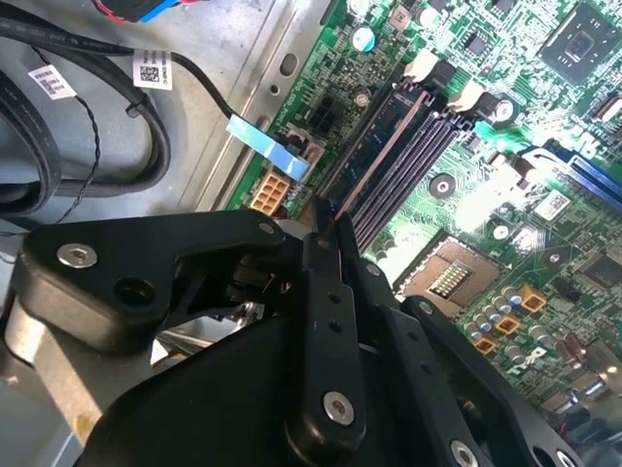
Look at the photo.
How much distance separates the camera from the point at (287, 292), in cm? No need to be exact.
Maybe 11 cm.
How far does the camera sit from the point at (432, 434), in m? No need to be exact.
Roughly 0.06 m from the viewpoint.
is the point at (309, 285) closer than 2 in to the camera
Nope.
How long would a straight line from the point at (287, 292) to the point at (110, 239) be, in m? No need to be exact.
Just about 0.05 m.
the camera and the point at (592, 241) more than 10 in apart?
Nope.
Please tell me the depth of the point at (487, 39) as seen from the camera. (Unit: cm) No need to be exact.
Estimated at 15 cm.
